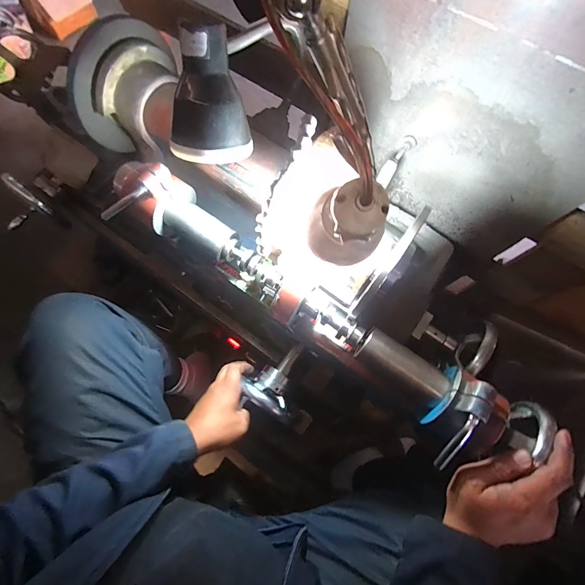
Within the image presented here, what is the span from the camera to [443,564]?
347mm

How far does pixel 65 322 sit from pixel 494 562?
0.600 m

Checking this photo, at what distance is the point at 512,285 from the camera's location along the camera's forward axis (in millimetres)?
825

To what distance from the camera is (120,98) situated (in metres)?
0.478

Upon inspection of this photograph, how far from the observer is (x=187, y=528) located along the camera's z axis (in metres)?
0.359

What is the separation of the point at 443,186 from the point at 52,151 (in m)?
0.771

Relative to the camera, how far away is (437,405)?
1.239 ft

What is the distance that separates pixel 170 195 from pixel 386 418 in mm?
729

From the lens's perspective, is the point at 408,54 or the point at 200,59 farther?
the point at 408,54

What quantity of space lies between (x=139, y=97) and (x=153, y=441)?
1.563ft

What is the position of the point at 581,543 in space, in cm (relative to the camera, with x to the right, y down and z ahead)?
(47.1, 40.9, 52.7)

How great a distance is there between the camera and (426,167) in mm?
607

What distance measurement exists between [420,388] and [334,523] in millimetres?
265

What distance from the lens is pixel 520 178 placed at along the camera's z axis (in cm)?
51.8

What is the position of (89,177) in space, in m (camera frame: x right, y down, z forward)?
(-0.405, -0.229, 0.647)

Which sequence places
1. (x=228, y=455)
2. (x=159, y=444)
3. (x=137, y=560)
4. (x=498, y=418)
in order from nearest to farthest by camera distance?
(x=137, y=560) → (x=498, y=418) → (x=159, y=444) → (x=228, y=455)

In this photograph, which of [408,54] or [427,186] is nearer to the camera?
[408,54]

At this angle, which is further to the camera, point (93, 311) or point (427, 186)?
point (427, 186)

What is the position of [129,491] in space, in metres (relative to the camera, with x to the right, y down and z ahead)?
(-0.184, 0.224, 0.365)

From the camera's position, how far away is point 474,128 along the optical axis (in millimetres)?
499

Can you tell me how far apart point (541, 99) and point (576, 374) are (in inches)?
38.11

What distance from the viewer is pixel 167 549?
0.311 metres

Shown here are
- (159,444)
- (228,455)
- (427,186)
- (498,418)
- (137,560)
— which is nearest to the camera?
(137,560)
